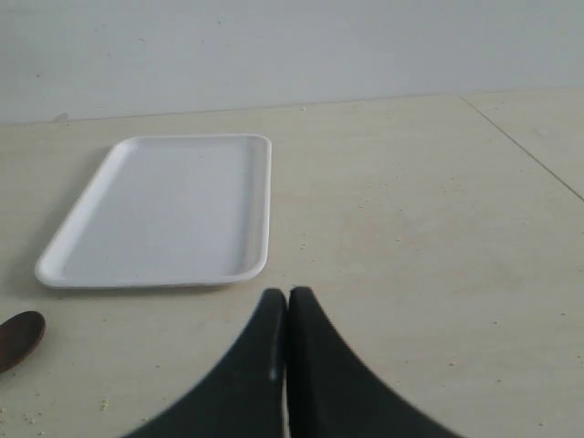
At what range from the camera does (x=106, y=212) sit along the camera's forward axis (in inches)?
18.01

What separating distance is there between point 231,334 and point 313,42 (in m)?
0.436

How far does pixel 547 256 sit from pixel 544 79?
421mm

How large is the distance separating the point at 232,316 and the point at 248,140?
280 millimetres

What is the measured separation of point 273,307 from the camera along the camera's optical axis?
102 mm

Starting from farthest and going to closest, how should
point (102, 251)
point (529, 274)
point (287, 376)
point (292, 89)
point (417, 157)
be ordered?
point (292, 89)
point (417, 157)
point (102, 251)
point (529, 274)
point (287, 376)

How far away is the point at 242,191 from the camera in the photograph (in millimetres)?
485

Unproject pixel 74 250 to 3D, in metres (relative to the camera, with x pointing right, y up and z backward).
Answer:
(-0.195, -0.046, -0.409)

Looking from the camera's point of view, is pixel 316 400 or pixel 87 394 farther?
pixel 87 394

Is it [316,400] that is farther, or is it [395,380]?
[395,380]

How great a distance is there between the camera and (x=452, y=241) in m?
0.413

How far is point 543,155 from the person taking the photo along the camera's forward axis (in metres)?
0.539

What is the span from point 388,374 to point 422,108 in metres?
0.456

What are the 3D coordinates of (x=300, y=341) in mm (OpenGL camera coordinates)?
(2, -28, -90)

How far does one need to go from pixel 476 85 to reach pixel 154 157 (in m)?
0.490

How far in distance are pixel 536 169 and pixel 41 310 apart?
20.22 inches

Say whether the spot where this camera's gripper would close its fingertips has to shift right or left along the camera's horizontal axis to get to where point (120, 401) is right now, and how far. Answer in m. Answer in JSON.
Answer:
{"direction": "left", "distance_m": 0.108}

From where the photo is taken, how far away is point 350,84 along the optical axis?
0.669 m

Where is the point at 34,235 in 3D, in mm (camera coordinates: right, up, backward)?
(-242, -34, -430)

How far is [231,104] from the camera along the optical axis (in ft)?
2.181

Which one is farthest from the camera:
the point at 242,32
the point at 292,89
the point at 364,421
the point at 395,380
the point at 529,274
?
the point at 292,89

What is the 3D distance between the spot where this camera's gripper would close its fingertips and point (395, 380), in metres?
0.211

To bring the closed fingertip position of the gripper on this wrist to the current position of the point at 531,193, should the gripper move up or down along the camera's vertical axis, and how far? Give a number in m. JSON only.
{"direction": "up", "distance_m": 0.038}

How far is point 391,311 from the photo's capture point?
34.7 centimetres

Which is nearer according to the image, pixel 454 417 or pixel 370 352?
pixel 454 417

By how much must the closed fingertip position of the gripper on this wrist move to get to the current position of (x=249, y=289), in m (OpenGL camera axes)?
(-0.032, -0.042, -0.248)

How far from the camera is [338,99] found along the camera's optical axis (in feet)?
2.236
